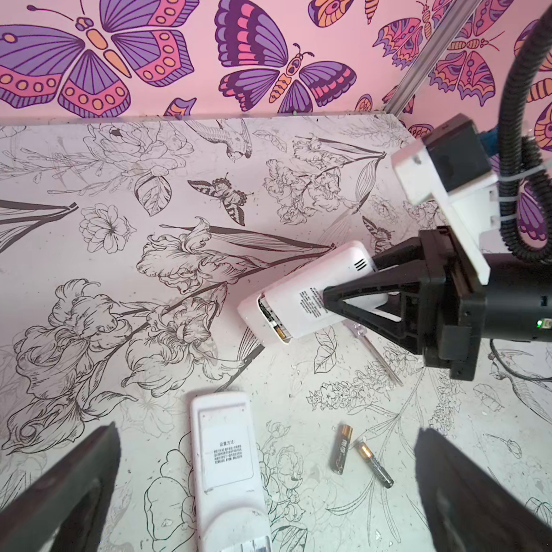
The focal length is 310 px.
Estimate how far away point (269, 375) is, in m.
0.329
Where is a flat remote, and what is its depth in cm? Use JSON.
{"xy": [226, 459], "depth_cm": 26.1}
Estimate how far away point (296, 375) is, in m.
0.340
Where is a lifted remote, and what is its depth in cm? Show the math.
Location: (290, 306)
Endpoints: (296, 269), (328, 326)
Apparent size = sqrt((328 - 296)**2 + (326 - 269)**2) = 65 px
Real size ~ 5.4 cm
Depth = focal length * real size / apparent size = 310 * 5.4 / 65 = 25.8 cm
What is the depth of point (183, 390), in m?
0.292
